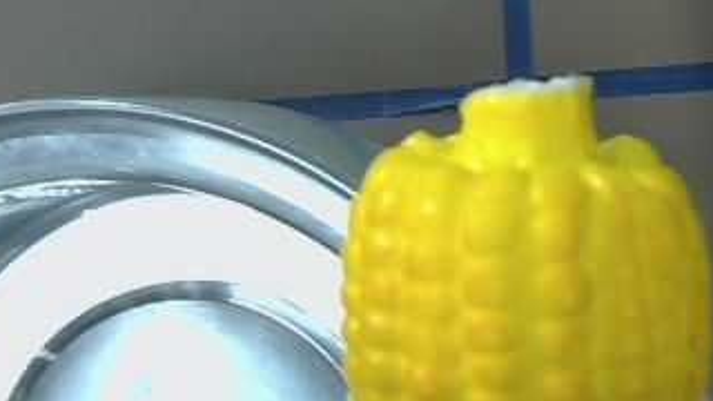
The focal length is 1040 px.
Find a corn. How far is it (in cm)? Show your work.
Location: (529, 321)
Edge pixels: (346, 366), (709, 366)
Span in pixels = 709 − 346 = 363 px
Actual span ≈ 4.7 cm
Depth = focal length × actual span / span in pixels = 1040 × 4.7 / 363 = 13.5 cm
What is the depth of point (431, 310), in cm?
12.7
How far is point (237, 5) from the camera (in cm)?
38.2
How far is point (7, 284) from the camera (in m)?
0.314
